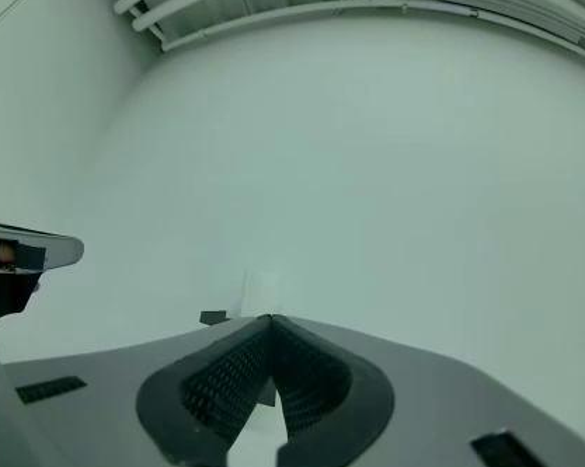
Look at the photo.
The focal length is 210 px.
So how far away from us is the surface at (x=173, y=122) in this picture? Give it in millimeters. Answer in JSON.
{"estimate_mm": 683}

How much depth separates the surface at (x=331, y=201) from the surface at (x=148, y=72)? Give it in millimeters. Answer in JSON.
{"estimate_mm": 503}

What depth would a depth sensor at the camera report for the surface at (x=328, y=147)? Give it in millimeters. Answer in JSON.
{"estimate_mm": 518}

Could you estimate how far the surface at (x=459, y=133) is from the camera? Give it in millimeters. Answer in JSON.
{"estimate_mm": 467}

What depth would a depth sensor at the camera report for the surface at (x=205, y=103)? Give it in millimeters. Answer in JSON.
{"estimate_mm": 689}

